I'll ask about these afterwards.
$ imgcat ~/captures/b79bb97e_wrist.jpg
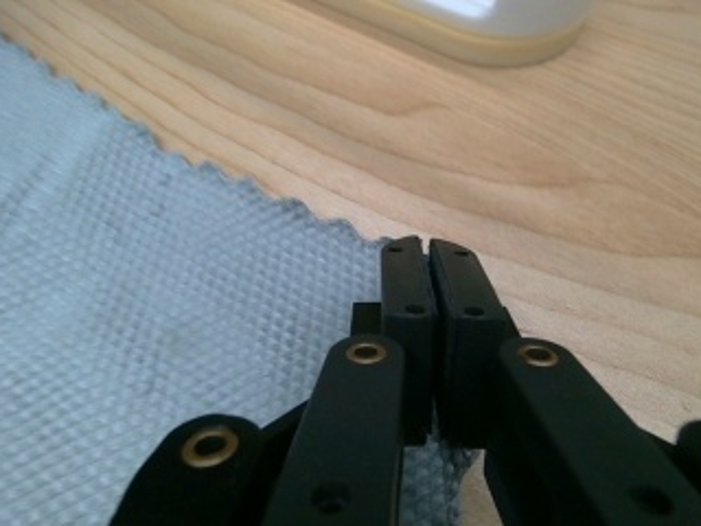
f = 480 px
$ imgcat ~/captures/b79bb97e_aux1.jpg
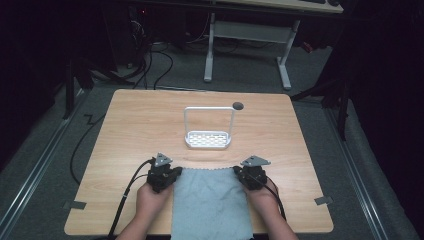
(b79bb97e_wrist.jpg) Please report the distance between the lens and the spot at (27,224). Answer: 5.2 inches
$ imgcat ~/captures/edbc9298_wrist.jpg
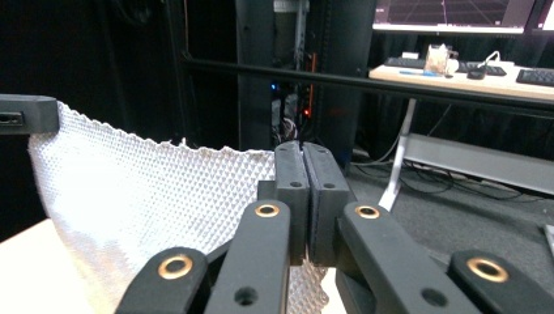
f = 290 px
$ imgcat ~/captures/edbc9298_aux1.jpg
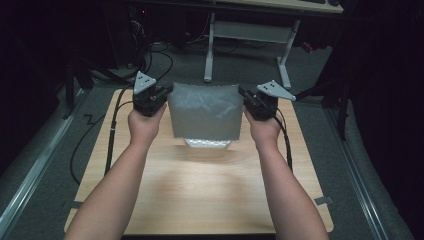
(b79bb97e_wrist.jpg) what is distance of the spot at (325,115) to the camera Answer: 5.8 inches
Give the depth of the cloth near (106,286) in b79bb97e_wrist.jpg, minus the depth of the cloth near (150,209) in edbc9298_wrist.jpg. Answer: -2.6 inches
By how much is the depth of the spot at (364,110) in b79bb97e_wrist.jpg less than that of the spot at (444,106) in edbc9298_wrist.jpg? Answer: 54.9 inches
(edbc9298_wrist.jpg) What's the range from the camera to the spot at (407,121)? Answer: 54.7 inches
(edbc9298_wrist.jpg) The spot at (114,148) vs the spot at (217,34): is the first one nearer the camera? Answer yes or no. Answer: yes
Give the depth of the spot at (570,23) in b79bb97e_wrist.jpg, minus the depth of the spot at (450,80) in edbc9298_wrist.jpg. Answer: -31.5 inches
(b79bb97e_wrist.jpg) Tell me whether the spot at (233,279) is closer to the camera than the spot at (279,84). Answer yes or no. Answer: yes
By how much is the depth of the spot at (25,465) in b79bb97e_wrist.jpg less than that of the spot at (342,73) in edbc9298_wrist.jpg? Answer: 57.3 inches
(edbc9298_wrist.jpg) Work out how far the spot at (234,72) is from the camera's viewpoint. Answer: 45.5 inches
